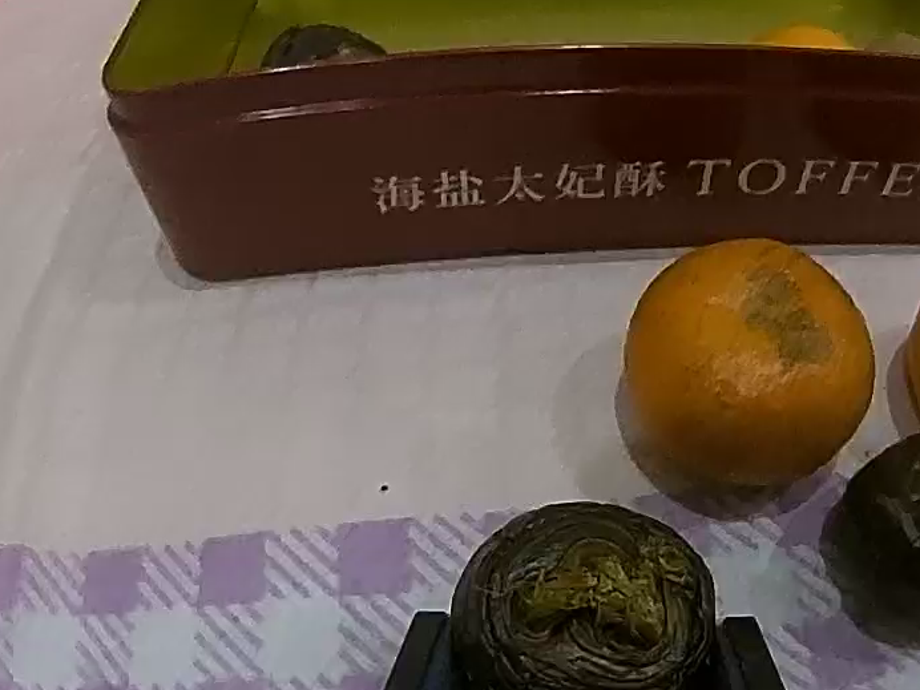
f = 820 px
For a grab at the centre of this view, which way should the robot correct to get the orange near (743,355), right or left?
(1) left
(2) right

2

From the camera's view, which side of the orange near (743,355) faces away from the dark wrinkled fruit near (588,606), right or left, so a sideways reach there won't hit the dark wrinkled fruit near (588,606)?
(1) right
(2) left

1

